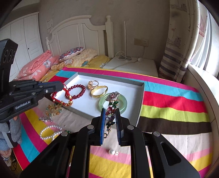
Prompt: Need depth of the point at 123,137 from the camera.
Response: 7.0 cm

Prompt: Which of the point at 67,28 or the point at 89,140 is the shorter distance from the camera?
Response: the point at 89,140

Prompt: Would you say the point at 103,78 or the flower brooch near 112,108 is farther from the camera?
Response: the point at 103,78

